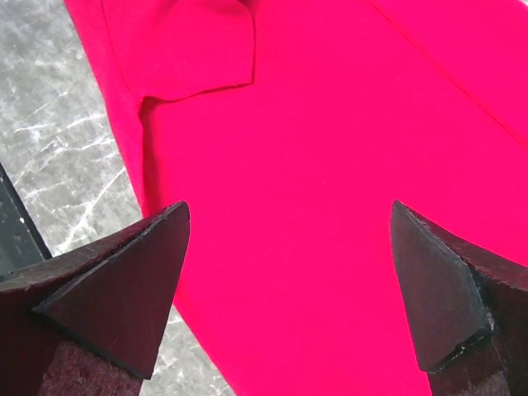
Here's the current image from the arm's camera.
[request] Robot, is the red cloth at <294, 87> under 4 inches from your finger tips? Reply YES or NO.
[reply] NO
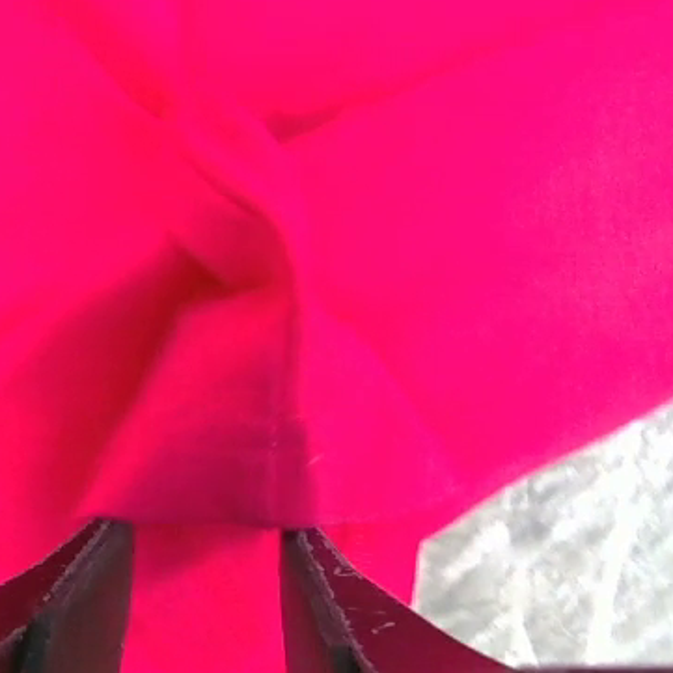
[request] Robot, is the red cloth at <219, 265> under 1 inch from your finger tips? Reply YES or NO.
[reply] NO
